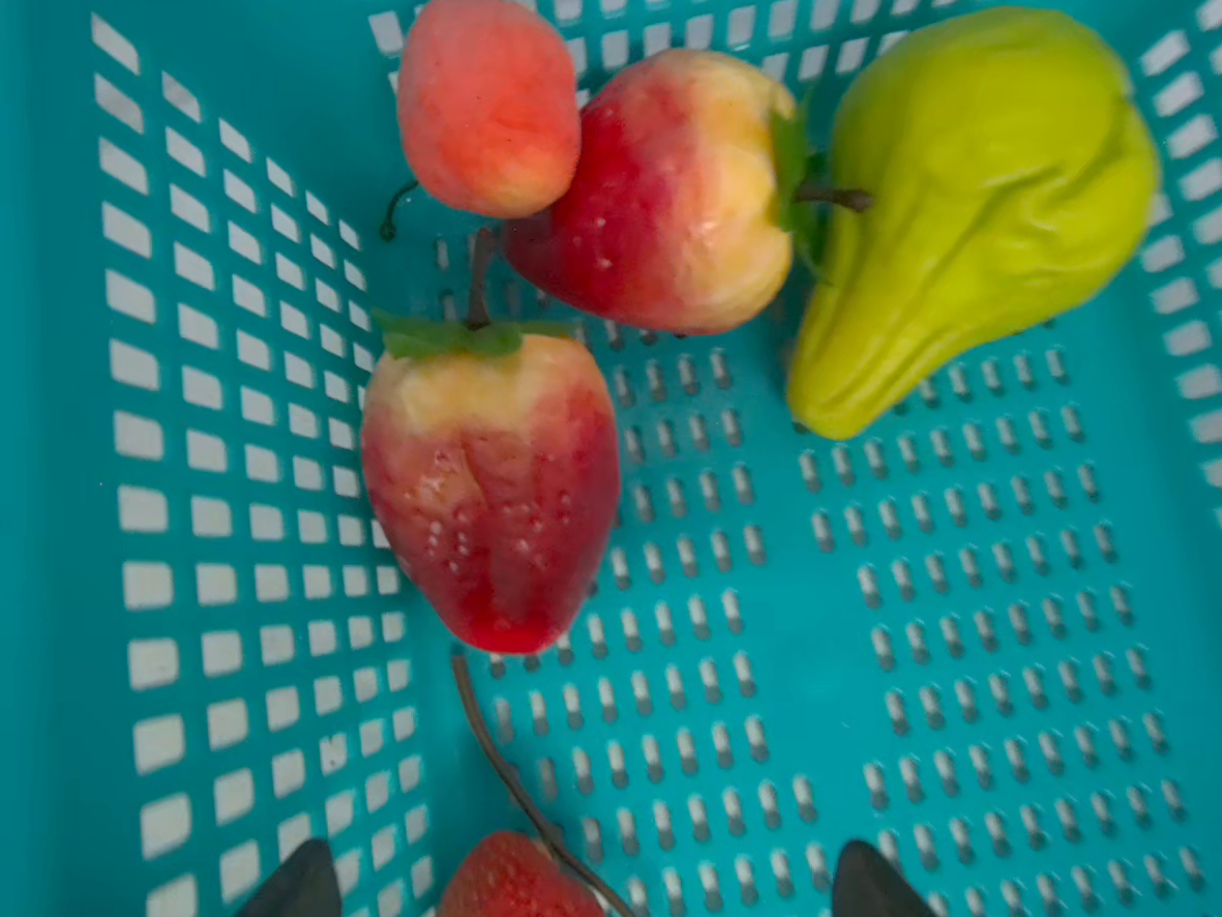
Input: I need to know whether the red-and-yellow fruit at (x=660, y=246) is too wide for fingers that open to 8 centimetres. Is it?
Output: No.
Input: Pretend the robot grabs the red-and-yellow fruit at (x=660, y=246) and brings it to the teal lattice basket at (x=1158, y=639). Does the gripper carry it left or right in the frame?
Output: Right.
Input: Toward the red-and-yellow fruit at (x=660, y=246) in the image: is the teal lattice basket at (x=1158, y=639) moved up or down?
Output: Up.
